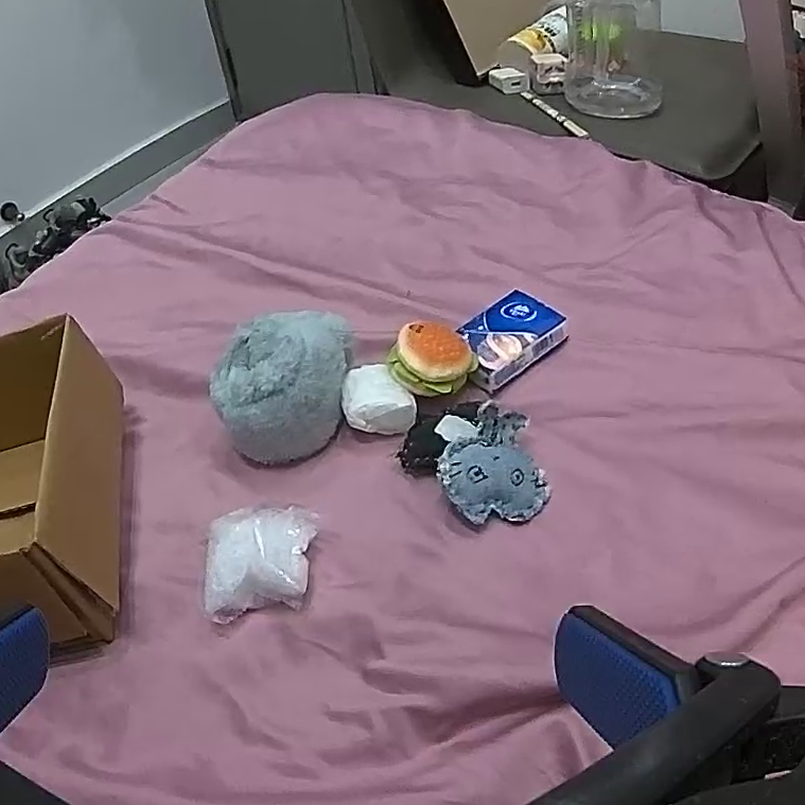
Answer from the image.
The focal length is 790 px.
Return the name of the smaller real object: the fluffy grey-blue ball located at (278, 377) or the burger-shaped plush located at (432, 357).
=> burger-shaped plush
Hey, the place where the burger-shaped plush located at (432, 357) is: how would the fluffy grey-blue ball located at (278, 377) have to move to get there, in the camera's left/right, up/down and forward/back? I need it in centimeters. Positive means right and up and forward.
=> (+8.9, +1.3, +2.2)
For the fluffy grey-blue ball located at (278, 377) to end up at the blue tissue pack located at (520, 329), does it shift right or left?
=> right
